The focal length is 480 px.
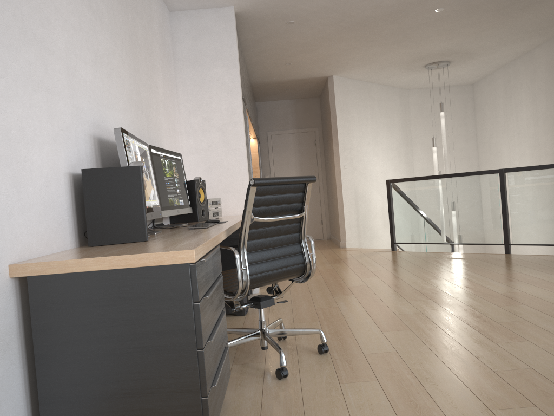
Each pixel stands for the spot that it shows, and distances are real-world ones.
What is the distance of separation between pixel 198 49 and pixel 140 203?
2.86 metres

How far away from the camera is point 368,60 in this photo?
6.76 meters

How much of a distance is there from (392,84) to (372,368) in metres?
6.93

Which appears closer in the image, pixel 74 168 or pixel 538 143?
pixel 74 168

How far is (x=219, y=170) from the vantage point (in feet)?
14.8

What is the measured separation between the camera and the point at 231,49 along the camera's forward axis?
4501 mm

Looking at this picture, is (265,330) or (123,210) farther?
(265,330)

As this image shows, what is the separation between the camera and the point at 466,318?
313 centimetres

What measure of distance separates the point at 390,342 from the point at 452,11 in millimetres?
3876

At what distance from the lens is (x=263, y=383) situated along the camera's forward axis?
7.63ft

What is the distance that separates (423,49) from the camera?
642cm

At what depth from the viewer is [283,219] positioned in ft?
8.09

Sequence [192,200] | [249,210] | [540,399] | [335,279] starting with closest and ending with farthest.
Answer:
[540,399] → [249,210] → [192,200] → [335,279]

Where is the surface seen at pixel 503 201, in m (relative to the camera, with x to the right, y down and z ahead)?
(2.65, -0.07, 5.61)

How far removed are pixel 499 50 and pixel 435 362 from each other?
5.84 meters

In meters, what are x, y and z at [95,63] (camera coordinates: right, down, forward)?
(-0.93, -0.74, 2.45)

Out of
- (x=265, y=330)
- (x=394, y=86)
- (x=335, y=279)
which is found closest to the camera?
(x=265, y=330)

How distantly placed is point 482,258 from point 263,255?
3874mm

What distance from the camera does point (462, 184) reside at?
5964 mm

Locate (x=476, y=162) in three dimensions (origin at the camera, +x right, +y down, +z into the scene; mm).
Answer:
(3772, -865, 9077)

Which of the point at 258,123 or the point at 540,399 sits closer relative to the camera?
the point at 540,399

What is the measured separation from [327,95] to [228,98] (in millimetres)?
3583

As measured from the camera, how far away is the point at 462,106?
29.7 feet
